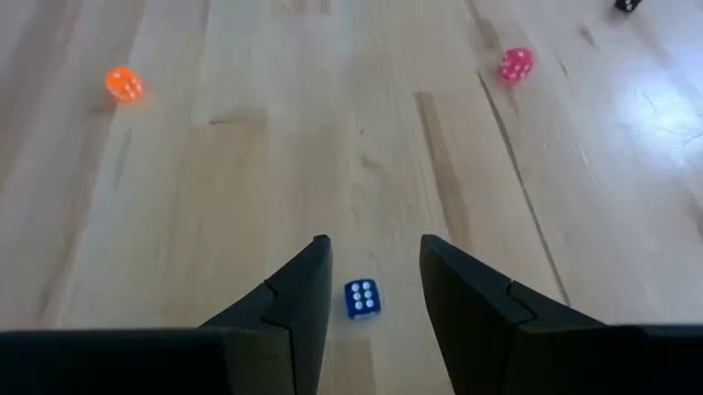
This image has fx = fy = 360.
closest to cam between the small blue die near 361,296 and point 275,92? That's the small blue die near 361,296.
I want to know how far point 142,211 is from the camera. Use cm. It's 17.9 cm away.
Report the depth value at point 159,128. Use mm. That's 203 mm.
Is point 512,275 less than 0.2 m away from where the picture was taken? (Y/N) Y
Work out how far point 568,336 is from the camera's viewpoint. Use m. 0.045 m from the camera.
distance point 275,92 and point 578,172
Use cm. Looks like 17.6 cm.
